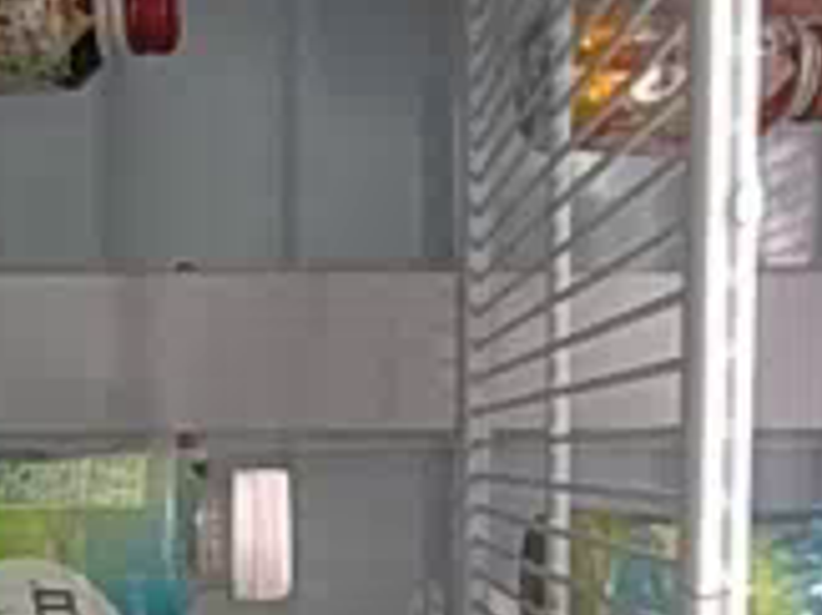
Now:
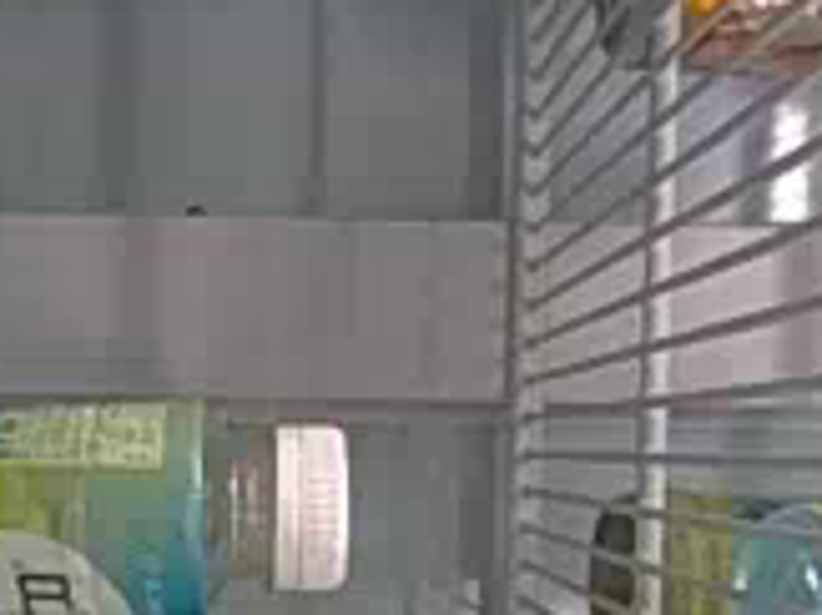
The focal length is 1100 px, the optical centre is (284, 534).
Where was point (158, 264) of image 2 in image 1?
[152, 316]
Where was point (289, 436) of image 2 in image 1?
[244, 479]
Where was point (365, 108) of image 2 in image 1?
[331, 175]
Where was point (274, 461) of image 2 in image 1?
[231, 500]
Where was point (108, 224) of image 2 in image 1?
[108, 282]
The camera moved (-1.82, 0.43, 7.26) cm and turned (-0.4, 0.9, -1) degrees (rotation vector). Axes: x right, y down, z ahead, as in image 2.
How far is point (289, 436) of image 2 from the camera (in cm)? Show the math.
Same point in image 1: (244, 479)
Lens distortion: small
Corrected for the turn = (244, 479) rotated by (0.4, -0.9, 1) degrees = (228, 470)
Shift in x = 228 - 289 = -61 px
Pixels from centre = 228 - 284 = -56 px
Depth = (focal length * move right - pixels from centre * move ahead) / shift = (1100 * (-1.82) - (-56) * 7.26) / (-61) = (-2002 - (-406.56)) / (-61) = -1595.44 / (-61) = 26.2 cm
